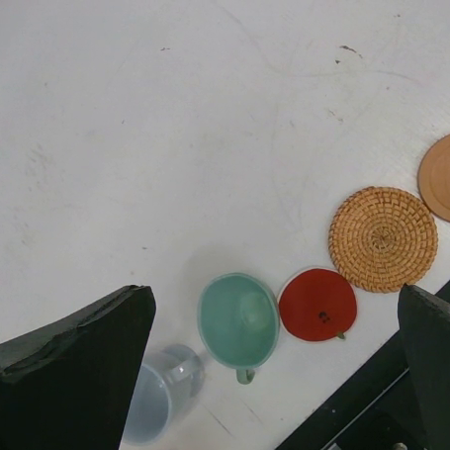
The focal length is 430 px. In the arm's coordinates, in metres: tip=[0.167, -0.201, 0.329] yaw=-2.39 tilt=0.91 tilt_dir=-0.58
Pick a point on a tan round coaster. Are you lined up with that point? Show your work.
Tan round coaster: pixel (383, 229)
Spot straight below the gripper: (364, 259)
Error right in the image ≈ 0.019 m
Error up in the image ≈ 0.031 m
Image right, in the arm's axes = (cos(yaw), sin(yaw)) = (cos(-2.39), sin(-2.39)) = (-0.731, -0.683)
Image up, in the arm's axes = (-sin(yaw), cos(yaw)) = (0.683, -0.731)
Move = error right × image right + error up × image up = 0.019 × (-0.731, -0.683) + 0.031 × (0.683, -0.731) = (0.007, -0.036) m
New position = tip + move = (0.167, -0.201) + (0.007, -0.036) = (0.174, -0.237) m
Distance to move = √(0.007² + (-0.036)²) = 0.037 m
Lined up (within 0.02 m)? 0.037 ≥ 0.02, so no
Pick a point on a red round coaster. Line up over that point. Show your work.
Red round coaster: pixel (318, 309)
Spot straight below the gripper: (364, 259)
Error right in the image ≈ -0.048 m
Error up in the image ≈ -0.053 m
Image right, in the arm's axes = (cos(yaw), sin(yaw)) = (cos(-2.39), sin(-2.39)) = (-0.731, -0.683)
Image up, in the arm's axes = (-sin(yaw), cos(yaw)) = (0.683, -0.731)
Move = error right × image right + error up × image up = -0.048 × (-0.731, -0.683) + (-0.053) × (0.683, -0.731) = (-0.001, 0.072) m
New position = tip + move = (0.167, -0.201) + (-0.001, 0.072) = (0.166, -0.129) m
Distance to move = √((-0.001)² + 0.072²) = 0.072 m
Lined up already (within 0.02 m)? 0.072 ≥ 0.02, so no
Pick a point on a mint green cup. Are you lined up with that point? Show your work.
Mint green cup: pixel (237, 304)
Spot straight below the gripper: (364, 259)
Error right in the image ≈ -0.136 m
Error up in the image ≈ -0.049 m
Image right, in the arm's axes = (cos(yaw), sin(yaw)) = (cos(-2.39), sin(-2.39)) = (-0.731, -0.683)
Image up, in the arm's axes = (-sin(yaw), cos(yaw)) = (0.683, -0.731)
Move = error right × image right + error up × image up = -0.136 × (-0.731, -0.683) + (-0.049) × (0.683, -0.731) = (0.066, 0.129) m
New position = tip + move = (0.167, -0.201) + (0.066, 0.129) = (0.233, -0.072) m
Distance to move = √(0.066² + 0.129²) = 0.145 m
Lined up (within 0.02 m)? 0.145 ≥ 0.02, so no
